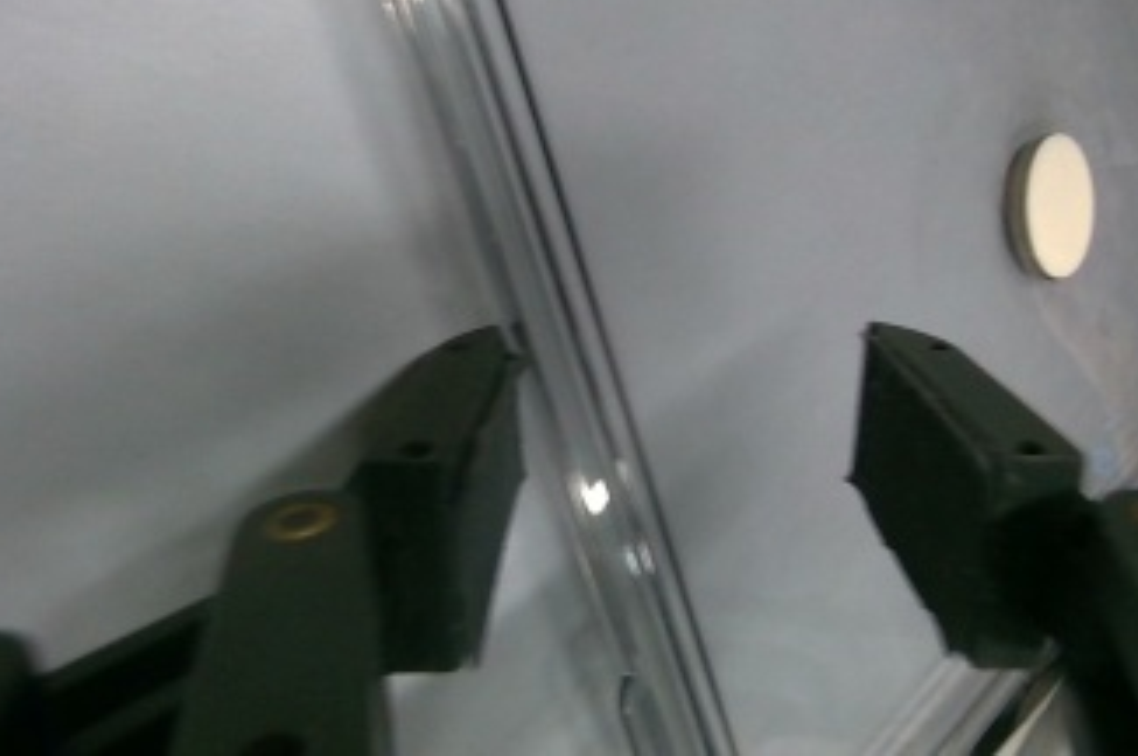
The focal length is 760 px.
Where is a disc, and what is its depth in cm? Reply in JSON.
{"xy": [1052, 208], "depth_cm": 18.5}
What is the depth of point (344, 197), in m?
0.090
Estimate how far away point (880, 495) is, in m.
0.093
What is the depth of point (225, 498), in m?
0.085
